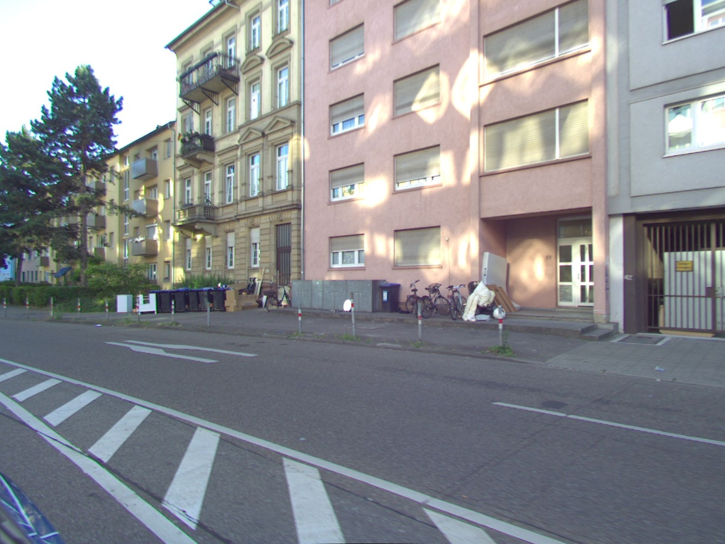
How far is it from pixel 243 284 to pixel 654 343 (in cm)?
1802

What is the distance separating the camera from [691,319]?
1145cm

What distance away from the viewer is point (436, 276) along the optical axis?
16.1m

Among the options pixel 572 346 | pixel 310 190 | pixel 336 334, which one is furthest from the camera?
pixel 310 190

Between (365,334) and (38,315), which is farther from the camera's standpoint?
(38,315)

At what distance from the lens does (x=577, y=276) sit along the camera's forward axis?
14.4 metres

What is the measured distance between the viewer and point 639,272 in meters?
12.0

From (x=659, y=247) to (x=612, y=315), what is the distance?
2125 mm

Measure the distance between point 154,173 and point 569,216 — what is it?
2827 cm

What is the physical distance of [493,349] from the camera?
31.1 ft

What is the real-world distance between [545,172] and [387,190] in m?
6.39

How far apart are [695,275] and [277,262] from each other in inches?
673

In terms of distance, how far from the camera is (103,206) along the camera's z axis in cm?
3352

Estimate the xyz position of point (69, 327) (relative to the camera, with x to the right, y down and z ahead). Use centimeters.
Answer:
(-1129, 208, 1768)

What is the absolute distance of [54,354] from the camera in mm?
9977

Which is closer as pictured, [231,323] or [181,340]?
[181,340]

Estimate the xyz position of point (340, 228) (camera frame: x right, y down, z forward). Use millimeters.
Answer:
(-913, -1822, 19476)

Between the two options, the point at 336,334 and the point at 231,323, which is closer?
the point at 336,334

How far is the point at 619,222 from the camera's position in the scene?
1209cm

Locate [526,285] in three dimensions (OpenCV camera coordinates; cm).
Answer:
(563, 45, 1535)

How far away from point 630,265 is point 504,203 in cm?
393

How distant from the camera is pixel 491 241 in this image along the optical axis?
15.1 metres

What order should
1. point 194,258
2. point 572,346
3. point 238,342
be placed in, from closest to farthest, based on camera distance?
point 572,346 < point 238,342 < point 194,258
